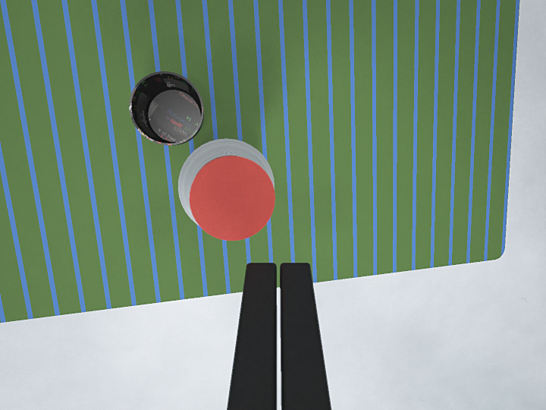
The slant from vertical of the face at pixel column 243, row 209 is 90 degrees.
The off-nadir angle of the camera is 14 degrees.
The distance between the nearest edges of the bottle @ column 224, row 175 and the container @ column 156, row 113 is 0.007 m.
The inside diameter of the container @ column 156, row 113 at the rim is 0.036 m.
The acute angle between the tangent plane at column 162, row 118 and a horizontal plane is 0 degrees.
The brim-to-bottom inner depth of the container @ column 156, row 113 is 0.043 m.
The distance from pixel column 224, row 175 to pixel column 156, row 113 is 0.132 m.
